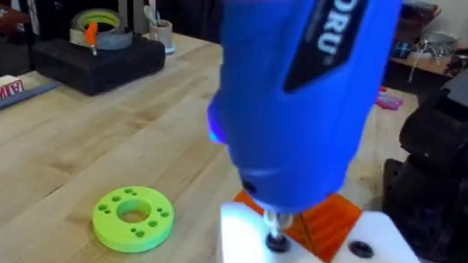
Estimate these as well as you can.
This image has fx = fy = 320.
How far should the jaws open to grab the lime-green disc at pixel (134, 212)? Answer: Roughly 9 cm
